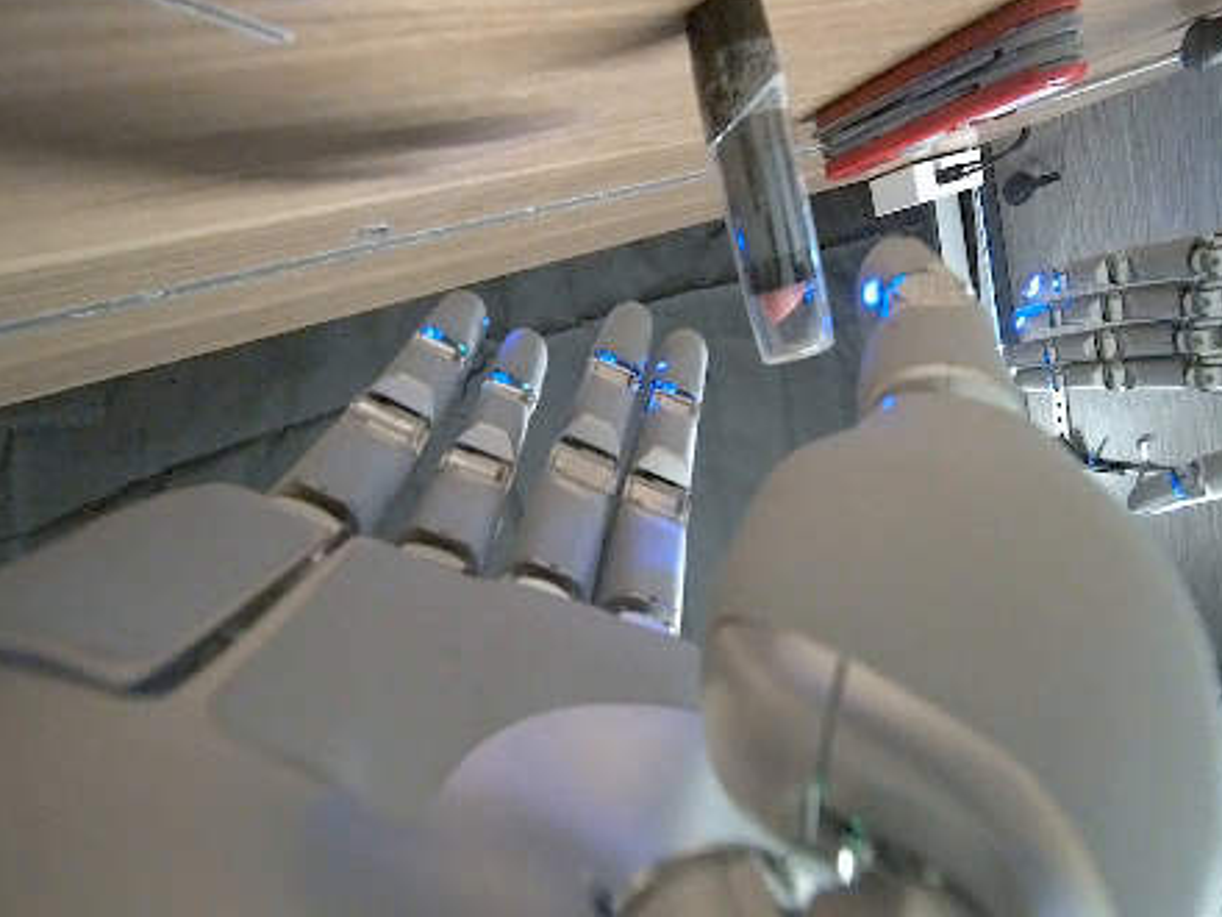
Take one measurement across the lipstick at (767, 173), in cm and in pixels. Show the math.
Real span ≈ 1.8 cm
Opposite edges: (723, 183), (799, 167)
Span in the image = sqrt((799 - 723)^2 + (183 - 167)^2) = 78 px
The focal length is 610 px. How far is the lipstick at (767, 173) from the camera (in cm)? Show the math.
Depth = focal length * real span / span in the image = 610 * 1.8 / 78 = 14.1 cm
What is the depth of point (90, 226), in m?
0.155
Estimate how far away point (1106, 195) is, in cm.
163.5
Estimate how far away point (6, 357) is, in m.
0.270
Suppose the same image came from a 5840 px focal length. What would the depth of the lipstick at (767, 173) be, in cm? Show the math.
Depth = focal length * real span / span in the image = 5840 * 1.8 / 78 = 134.8 cm
